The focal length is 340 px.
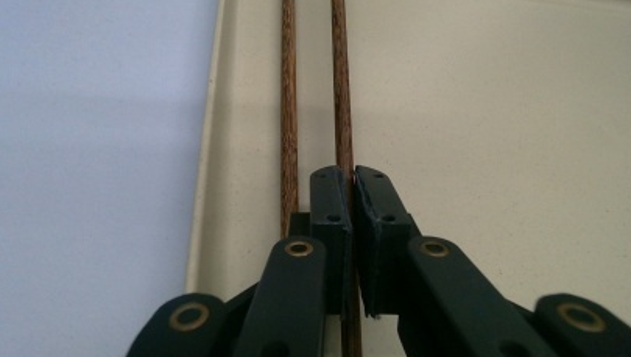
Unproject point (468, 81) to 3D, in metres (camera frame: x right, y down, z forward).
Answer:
(0.078, -0.050, 0.173)

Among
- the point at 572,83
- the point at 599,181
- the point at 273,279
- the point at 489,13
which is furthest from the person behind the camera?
the point at 489,13

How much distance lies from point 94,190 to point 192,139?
0.118ft

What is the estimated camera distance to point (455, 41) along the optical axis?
19.0 cm

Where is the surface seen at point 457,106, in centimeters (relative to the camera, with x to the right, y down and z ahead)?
(6.8, -3.4, 16.2)

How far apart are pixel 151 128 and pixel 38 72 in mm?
51

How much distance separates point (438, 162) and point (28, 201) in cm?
14.5

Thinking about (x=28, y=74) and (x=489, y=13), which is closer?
(x=28, y=74)

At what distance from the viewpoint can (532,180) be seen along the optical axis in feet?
0.480

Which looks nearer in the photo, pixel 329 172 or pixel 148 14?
pixel 329 172

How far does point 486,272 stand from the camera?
120mm

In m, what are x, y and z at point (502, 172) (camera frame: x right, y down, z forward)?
(0.080, -0.003, 0.146)

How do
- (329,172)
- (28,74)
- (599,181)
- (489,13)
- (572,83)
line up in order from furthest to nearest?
1. (489,13)
2. (572,83)
3. (599,181)
4. (28,74)
5. (329,172)

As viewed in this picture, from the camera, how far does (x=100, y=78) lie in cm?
13.1

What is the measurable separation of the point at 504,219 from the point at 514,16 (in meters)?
0.158

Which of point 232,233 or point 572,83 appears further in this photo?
point 572,83

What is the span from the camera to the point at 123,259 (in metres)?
0.098

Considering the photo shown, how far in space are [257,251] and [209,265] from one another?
0.015 metres

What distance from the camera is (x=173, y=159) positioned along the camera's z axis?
119 mm

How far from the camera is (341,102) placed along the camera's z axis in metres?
0.134

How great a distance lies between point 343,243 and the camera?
3.06 inches

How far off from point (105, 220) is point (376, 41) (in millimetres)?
148

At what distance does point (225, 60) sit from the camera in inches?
5.63
